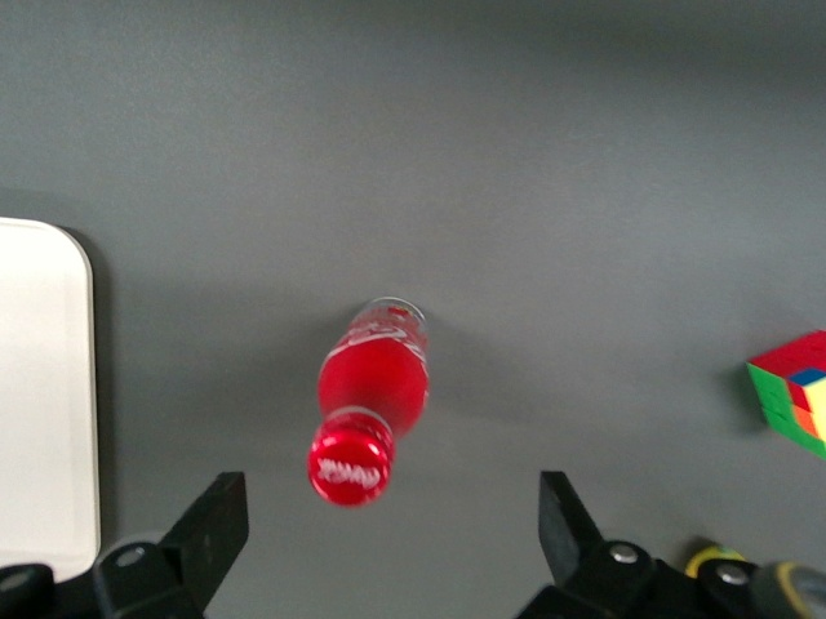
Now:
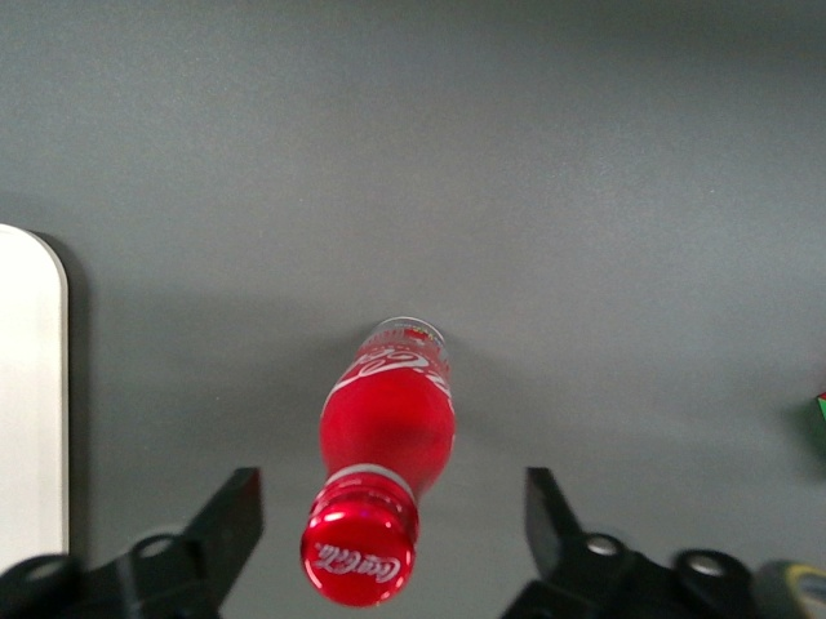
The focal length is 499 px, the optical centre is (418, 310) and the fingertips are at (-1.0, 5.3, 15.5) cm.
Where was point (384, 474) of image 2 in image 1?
[369, 414]
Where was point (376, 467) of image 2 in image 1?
[362, 409]
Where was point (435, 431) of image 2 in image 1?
[409, 387]
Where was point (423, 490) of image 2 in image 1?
[401, 434]
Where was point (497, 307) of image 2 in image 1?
[470, 288]
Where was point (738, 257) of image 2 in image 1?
[678, 242]
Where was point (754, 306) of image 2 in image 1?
[692, 284]
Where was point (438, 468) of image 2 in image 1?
[414, 418]
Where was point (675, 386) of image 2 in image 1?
[625, 354]
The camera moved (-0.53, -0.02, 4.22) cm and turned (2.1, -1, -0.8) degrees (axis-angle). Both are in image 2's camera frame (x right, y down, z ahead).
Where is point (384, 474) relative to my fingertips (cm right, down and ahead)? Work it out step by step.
Same point in image 1: (369, 414)
Lens distortion: small
Without the rotation = (369, 414) rotated by (-2.1, 1, 0.8) degrees = (376, 432)
Disparity in y = 432 − 474 = -42 px
Pixels from centre = 432 − 310 = 122 px
Depth = (focal length × move down − pixels from centre × move ahead) / disparity = (499 × (-0.02) − 122 × 4.22) / (-42) = (-9.98 − 514.84) / (-42) = -524.82 / (-42) = 12.5 cm
Right of the camera = (x − centre x) × depth / focal length = (384 − 418) × 12.5 / 499 = -0.9 cm
Down from the camera = (y − centre y) × depth / focal length = (474 − 310) × 12.5 / 499 = 4.1 cm
From the fingertips = (right, down, depth) − fingertips = (-0.9, 4.1, 12.5) − (-1.0, 5.3, 15.5) = (0.1, -1.2, -3.0) cm
Between the fingers? maybe
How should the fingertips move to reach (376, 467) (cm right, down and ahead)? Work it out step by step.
Same point in image 1: (362, 409)
Lens distortion: small
Without the rotation = (362, 409) rotated by (-2.1, 1, 0.8) degrees = (369, 427)
Disparity in y = 427 − 467 = -40 px
Pixels from centre = 427 − 310 = 117 px
Depth = (focal length × move down − pixels from centre × move ahead) / disparity = (499 × (-0.02) − 117 × 4.22) / (-40) = (-9.98 − 493.74) / (-40) = -503.72 / (-40) = 12.6 cm
Right of the camera = (x − centre x) × depth / focal length = (376 − 418) × 12.6 / 499 = -1.1 cm
Down from the camera = (y − centre y) × depth / focal length = (467 − 310) × 12.6 / 499 = 4.0 cm
From the fingertips = (right, down, depth) − fingertips = (-1.1, 4.0, 12.6) − (-1.0, 5.3, 15.5) = (-0.1, -1.3, -2.9) cm
Between the fingers? maybe
